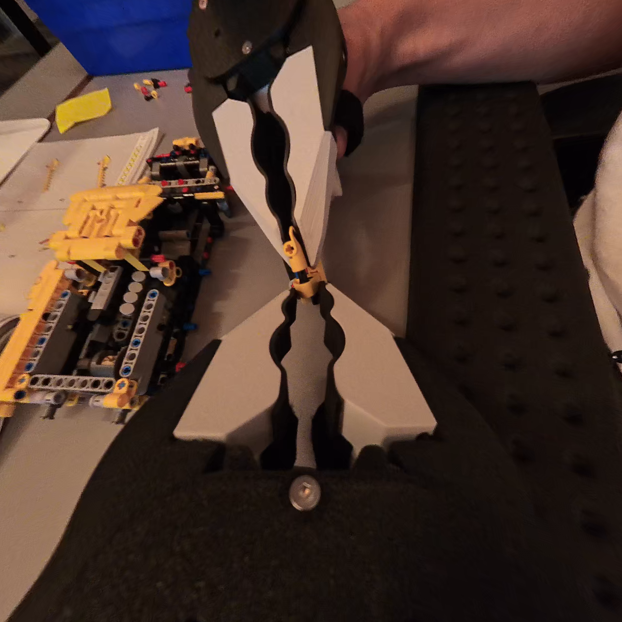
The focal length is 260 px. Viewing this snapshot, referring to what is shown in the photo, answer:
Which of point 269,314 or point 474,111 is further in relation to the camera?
point 474,111

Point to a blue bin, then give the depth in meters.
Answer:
[111,30], 0.357 meters

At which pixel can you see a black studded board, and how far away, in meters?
(488, 235), 0.172 meters

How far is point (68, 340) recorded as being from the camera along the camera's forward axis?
17.4cm

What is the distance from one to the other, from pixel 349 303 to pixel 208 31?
16.6 cm

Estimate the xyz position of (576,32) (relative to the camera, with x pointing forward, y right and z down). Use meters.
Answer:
(0.196, 0.199, -0.209)

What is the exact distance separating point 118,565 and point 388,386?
66mm

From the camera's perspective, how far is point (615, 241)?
0.160 metres

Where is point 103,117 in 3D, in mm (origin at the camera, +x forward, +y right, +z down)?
(359, -285, -266)

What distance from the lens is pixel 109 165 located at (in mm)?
306

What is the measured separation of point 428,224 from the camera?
18.6cm

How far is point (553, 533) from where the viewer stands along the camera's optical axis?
4.26 inches

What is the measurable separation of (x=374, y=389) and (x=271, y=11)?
0.585 ft

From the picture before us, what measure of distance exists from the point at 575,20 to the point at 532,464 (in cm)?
30.6

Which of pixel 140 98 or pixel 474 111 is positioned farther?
pixel 140 98

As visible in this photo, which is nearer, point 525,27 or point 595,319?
point 595,319

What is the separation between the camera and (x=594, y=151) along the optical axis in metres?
0.261

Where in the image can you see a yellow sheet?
(84, 109)

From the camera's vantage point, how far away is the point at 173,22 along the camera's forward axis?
0.336 meters

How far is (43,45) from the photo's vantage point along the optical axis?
5.103 feet
